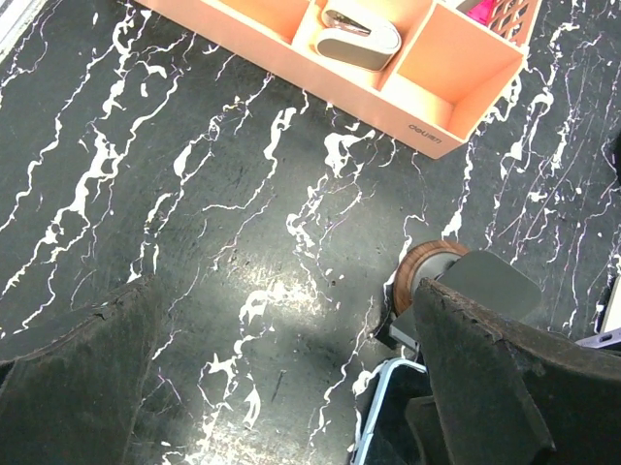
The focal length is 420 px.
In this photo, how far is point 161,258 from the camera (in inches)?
12.17

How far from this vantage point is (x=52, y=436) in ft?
0.26

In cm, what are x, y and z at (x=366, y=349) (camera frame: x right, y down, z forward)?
(4.5, 9.5, 34.2)

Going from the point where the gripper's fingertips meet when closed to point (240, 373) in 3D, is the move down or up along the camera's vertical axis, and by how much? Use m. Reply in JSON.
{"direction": "down", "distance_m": 0.086}

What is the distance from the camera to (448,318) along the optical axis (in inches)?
4.63

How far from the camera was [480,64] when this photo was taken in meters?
0.35

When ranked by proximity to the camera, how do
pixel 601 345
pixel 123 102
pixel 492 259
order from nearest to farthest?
pixel 492 259
pixel 123 102
pixel 601 345

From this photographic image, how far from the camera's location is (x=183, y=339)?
30.3 centimetres

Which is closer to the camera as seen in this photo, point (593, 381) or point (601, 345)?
point (593, 381)

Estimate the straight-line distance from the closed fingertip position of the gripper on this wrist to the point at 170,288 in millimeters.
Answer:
186

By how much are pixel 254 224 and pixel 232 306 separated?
6.7cm

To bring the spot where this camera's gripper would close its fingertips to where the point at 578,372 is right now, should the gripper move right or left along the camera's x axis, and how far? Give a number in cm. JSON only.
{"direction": "right", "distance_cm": 5.2}

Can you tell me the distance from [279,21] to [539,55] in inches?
11.47

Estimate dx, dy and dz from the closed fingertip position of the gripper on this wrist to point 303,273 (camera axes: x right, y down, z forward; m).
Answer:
(0.002, 0.014, 0.189)

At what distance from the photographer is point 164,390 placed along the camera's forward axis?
29.4 cm

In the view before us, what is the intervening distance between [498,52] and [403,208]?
14.2cm

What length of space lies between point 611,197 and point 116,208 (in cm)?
48.0

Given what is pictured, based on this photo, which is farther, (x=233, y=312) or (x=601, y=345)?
(x=601, y=345)

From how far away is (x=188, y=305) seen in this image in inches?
12.14

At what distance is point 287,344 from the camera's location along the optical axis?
324 millimetres

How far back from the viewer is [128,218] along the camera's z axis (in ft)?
1.01

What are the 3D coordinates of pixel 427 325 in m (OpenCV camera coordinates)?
(0.037, 0.030, 0.136)

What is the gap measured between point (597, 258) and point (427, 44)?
0.27m

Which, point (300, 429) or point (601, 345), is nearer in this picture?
point (300, 429)

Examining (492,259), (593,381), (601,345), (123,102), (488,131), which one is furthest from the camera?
(488,131)

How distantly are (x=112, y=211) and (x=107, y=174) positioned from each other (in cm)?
2.9

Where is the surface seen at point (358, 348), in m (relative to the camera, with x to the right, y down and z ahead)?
(0.039, 0.094, 0.340)
